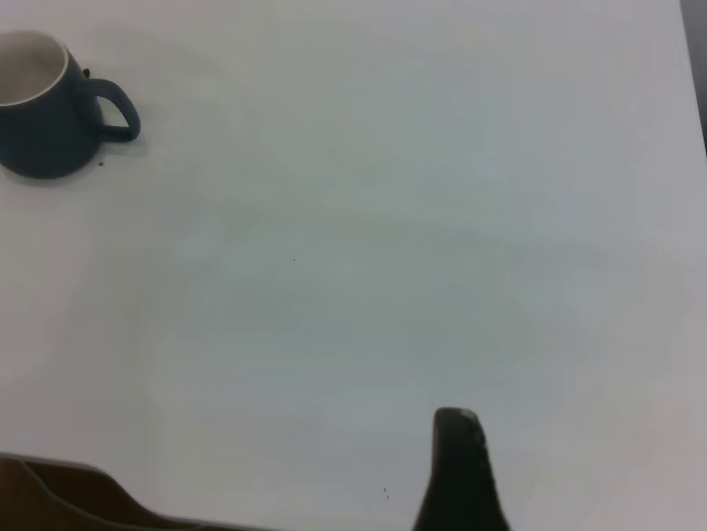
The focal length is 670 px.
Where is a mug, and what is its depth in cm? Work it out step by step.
Location: (52, 127)
Opposite edges: (70, 53), (70, 173)
Apparent size = 173 - 53 = 120 px
Actual size ≈ 9.8 cm
Depth = focal length × actual size / apparent size = 670 × 9.8 / 120 = 54.7 cm
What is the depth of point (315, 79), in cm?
62.6
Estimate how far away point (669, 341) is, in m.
0.502
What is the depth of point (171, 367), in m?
0.486
